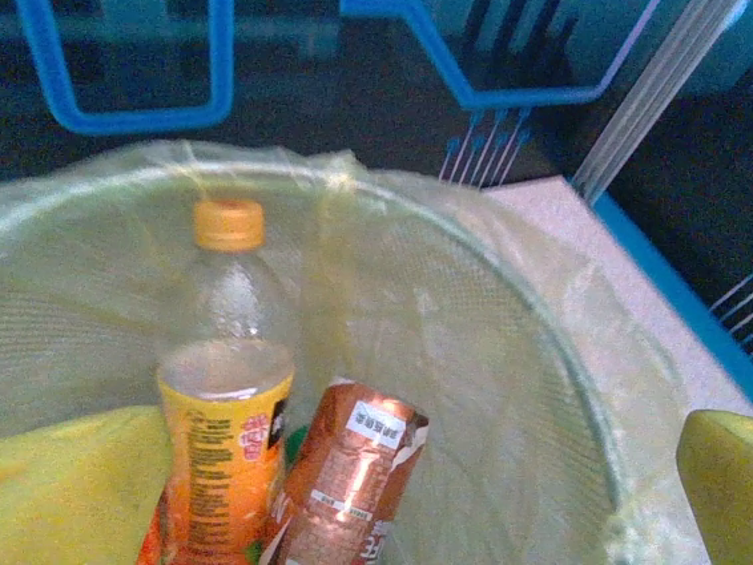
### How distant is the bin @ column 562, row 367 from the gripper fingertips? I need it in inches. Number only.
5

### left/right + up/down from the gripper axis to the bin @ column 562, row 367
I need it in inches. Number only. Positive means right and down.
2, 3

